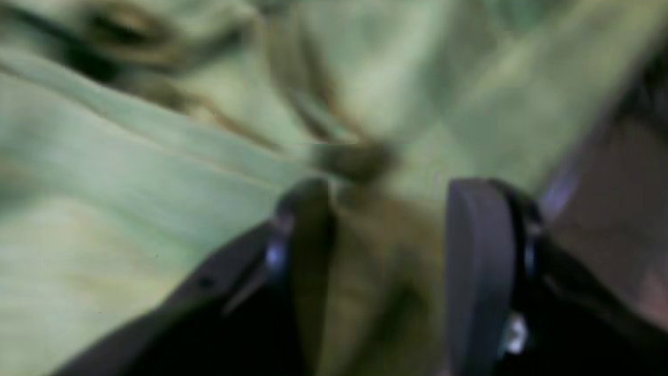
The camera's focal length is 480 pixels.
Out of the surface at (150, 131) and the surface at (269, 125), closest to the camera is the surface at (150, 131).
The surface at (99, 297) appears at a camera distance of one hundred thirty-one millimetres.
The surface at (413, 304) is at a depth of one hundred twenty-eight millimetres.
The estimated depth of the surface at (250, 158) from the camera is one hundred twenty-seven millimetres.
